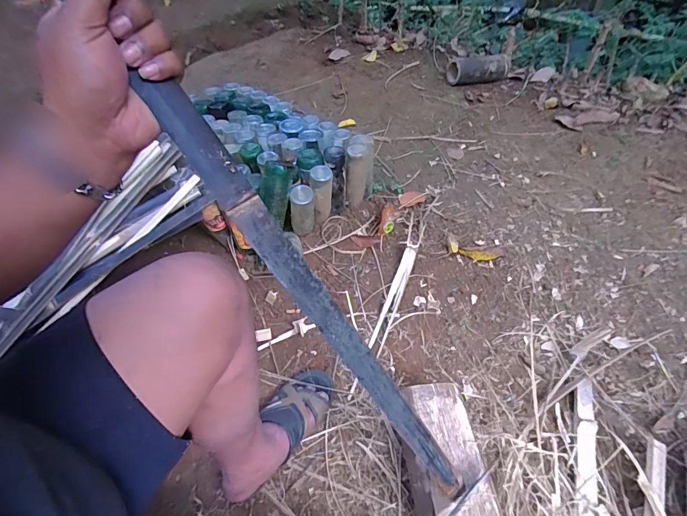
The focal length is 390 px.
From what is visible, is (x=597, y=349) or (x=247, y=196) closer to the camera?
(x=247, y=196)

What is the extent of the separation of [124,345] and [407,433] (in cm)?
35.5

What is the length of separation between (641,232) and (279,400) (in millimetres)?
1058

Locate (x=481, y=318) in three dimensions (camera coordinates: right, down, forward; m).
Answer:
(0.326, 0.142, 0.916)

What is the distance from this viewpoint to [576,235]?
1.075m

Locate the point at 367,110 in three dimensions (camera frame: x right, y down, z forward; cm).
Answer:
(9.6, -58.9, 155.0)

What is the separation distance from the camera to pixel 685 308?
0.914 m

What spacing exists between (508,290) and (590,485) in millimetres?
424

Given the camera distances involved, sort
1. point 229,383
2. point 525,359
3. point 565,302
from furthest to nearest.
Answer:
1. point 565,302
2. point 525,359
3. point 229,383

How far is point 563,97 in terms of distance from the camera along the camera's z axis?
161.1cm

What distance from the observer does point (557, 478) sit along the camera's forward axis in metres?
0.671

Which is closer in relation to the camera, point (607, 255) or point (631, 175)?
point (607, 255)

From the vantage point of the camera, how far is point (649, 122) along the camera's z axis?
4.789ft

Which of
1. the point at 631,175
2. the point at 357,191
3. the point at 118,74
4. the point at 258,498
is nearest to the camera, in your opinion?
the point at 118,74

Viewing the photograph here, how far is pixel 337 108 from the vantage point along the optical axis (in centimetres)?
159.3

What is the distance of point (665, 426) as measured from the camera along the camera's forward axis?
29.50 inches

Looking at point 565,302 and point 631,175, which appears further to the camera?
point 631,175

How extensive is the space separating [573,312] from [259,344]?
0.740 metres

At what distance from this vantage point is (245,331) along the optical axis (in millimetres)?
482

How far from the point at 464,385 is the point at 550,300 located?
1.048ft

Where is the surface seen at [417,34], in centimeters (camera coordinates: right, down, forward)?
(48.4, -146.7, 254.4)

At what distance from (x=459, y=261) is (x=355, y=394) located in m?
0.448

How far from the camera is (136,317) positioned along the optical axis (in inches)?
15.88
